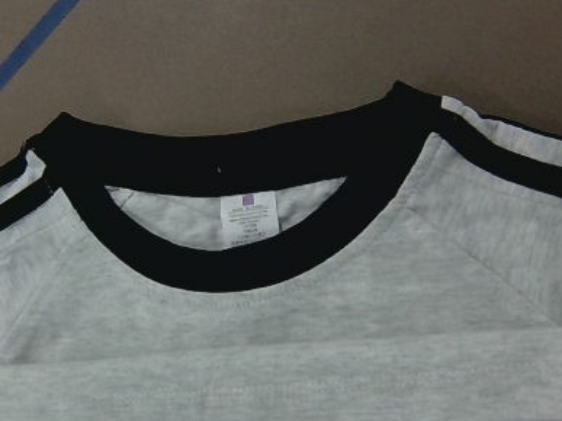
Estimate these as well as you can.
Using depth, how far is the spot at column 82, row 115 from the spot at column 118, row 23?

approximately 1.9 inches

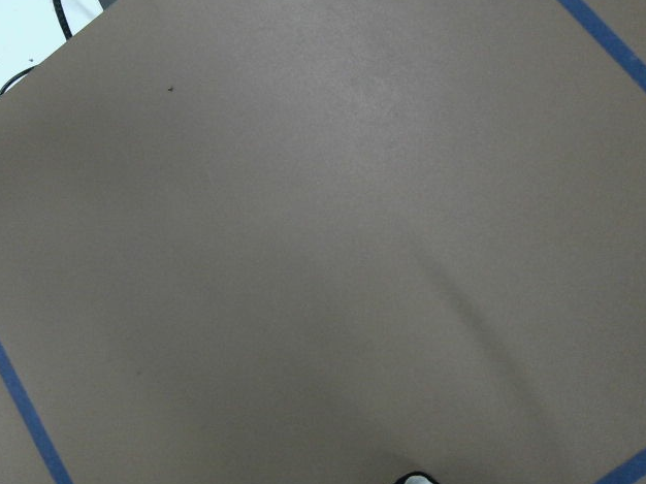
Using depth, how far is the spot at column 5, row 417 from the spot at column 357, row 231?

approximately 9.6 inches

